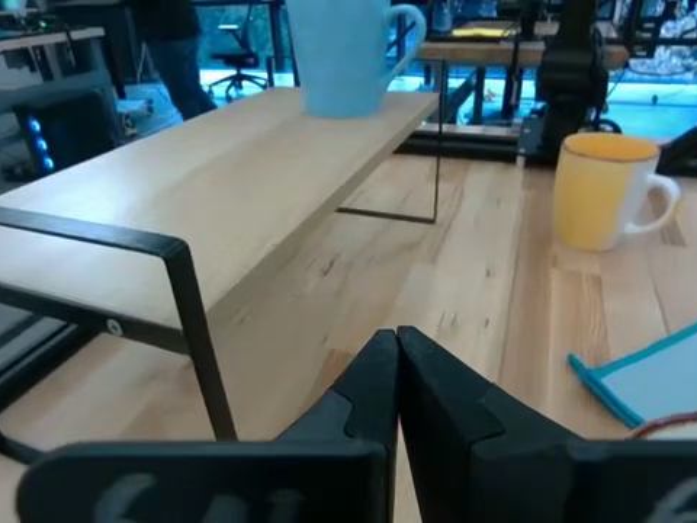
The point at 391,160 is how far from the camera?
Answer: Around 30.1 inches.
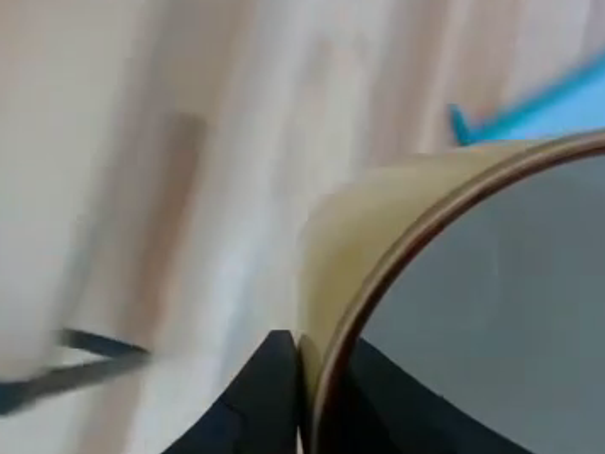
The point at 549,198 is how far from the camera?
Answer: Around 4.7 inches.
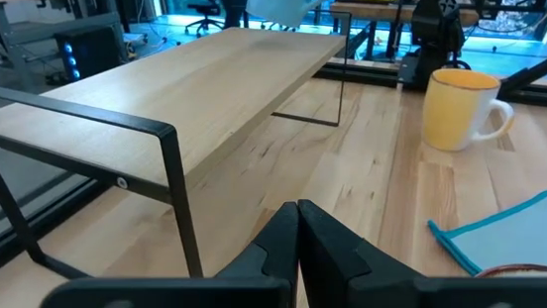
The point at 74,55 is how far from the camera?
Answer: Around 117.9 inches.
